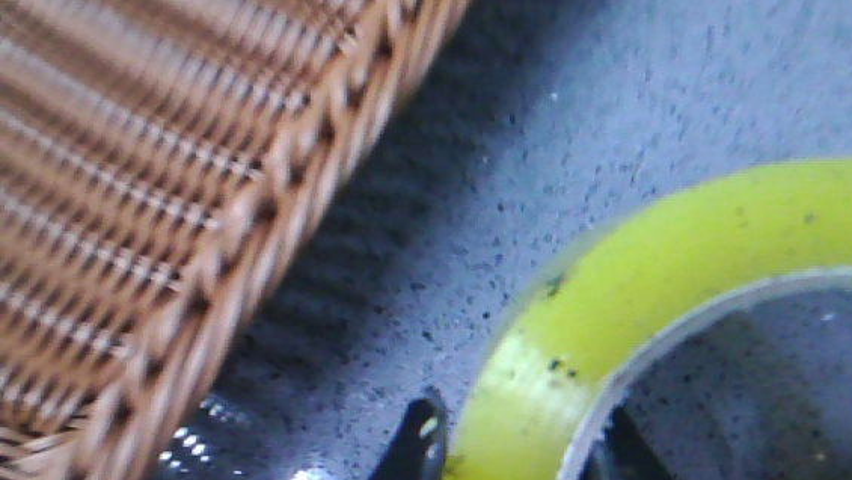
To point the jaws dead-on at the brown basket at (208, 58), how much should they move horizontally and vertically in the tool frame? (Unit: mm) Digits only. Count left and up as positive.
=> (80, 47)
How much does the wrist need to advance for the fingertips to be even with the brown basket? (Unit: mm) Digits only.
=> 124
